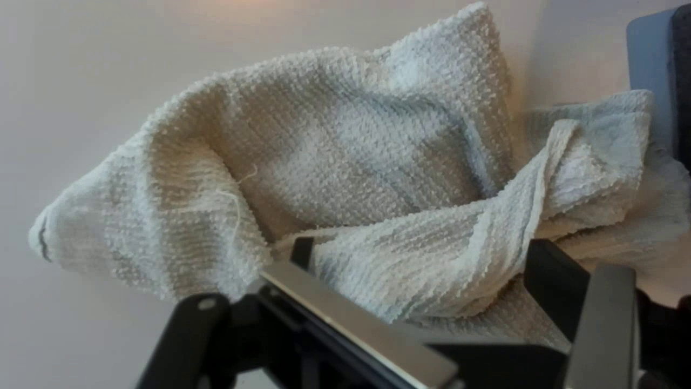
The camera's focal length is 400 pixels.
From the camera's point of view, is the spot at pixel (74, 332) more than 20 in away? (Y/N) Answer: N.
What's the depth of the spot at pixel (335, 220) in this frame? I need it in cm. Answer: 19 cm or so.
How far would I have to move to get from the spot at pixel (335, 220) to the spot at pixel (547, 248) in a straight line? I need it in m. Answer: That's roughly 0.09 m.
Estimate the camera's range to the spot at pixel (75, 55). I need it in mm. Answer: Depth: 205 mm.
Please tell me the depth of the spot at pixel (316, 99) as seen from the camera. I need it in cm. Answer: Depth: 19 cm.
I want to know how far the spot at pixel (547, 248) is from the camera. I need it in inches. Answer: I'd estimate 6 in.
